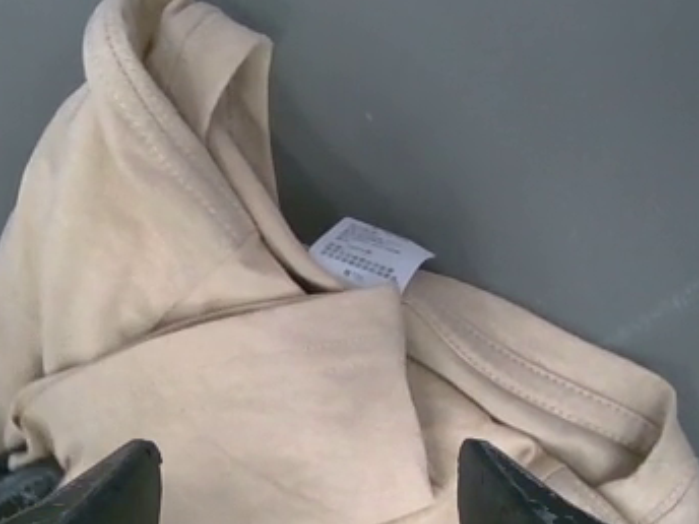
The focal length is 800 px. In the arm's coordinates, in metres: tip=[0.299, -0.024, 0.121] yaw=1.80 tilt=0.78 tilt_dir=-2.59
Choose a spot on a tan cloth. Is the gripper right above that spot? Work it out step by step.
Tan cloth: pixel (149, 301)
Where the gripper would land: (392, 382)
Gap right in the image ≈ -0.079 m
Gap up in the image ≈ 0.019 m
Image right, in the arm's axes = (cos(yaw), sin(yaw)) = (cos(1.80), sin(1.80)) = (-0.227, 0.974)
Image up, in the arm's axes = (-sin(yaw), cos(yaw)) = (-0.974, -0.227)
Move = gap right × image right + gap up × image up = -0.079 × (-0.227, 0.974) + 0.019 × (-0.974, -0.227) = (-0.001, -0.081) m
Target = tip + move = (0.299, -0.024) + (-0.001, -0.081) = (0.298, -0.105) m
Distance to move = √((-0.001)² + (-0.081)²) = 0.081 m
Lined up (within 0.02 m)? 0.081 ≥ 0.02, so no
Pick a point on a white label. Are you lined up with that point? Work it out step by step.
White label: pixel (356, 250)
Where the gripper would land: (392, 382)
Gap right in the image ≈ -0.014 m
Gap up in the image ≈ 0.036 m
Image right, in the arm's axes = (cos(yaw), sin(yaw)) = (cos(1.80), sin(1.80)) = (-0.227, 0.974)
Image up, in the arm's axes = (-sin(yaw), cos(yaw)) = (-0.974, -0.227)
Move = gap right × image right + gap up × image up = -0.014 × (-0.227, 0.974) + 0.036 × (-0.974, -0.227) = (-0.032, -0.022) m
Target = tip + move = (0.299, -0.024) + (-0.032, -0.022) = (0.267, -0.046) m
Distance to move = √((-0.032)² + (-0.022)²) = 0.039 m
Lined up (within 0.02 m)? 0.039 ≥ 0.02, so no
